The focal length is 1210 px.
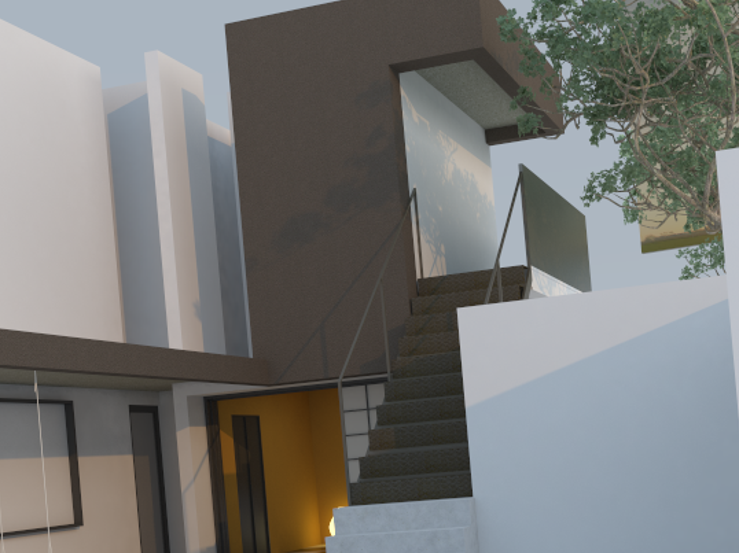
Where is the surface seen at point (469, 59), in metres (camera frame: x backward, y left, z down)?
(-12.49, -1.01, -2.14)

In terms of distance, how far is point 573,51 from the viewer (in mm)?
10846

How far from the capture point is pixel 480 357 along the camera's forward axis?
9.56 metres

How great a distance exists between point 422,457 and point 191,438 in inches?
155

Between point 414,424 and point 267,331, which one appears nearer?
point 414,424

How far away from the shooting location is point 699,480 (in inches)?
347

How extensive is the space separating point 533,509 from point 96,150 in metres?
7.07

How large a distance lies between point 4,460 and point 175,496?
2.89 m

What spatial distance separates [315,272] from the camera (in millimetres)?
12527

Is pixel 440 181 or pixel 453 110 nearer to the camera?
pixel 440 181

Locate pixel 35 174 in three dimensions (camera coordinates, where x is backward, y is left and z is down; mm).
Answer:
(-12831, 3346, -987)

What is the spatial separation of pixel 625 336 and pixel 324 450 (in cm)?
756

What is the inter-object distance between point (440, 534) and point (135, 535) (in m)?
5.36

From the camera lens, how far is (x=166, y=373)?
10.8 metres

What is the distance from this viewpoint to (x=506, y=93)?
14286mm

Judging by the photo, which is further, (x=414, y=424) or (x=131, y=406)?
(x=131, y=406)

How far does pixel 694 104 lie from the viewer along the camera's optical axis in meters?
11.1

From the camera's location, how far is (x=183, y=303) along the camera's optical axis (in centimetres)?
1352

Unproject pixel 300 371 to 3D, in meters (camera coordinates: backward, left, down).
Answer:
(-12.47, 0.71, 0.97)

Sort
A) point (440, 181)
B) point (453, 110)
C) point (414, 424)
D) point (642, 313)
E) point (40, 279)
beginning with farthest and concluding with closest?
point (453, 110) → point (440, 181) → point (40, 279) → point (414, 424) → point (642, 313)

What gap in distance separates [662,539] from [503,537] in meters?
1.26

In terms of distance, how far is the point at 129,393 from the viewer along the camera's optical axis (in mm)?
13769

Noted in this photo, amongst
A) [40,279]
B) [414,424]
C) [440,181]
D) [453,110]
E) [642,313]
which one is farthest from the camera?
[453,110]
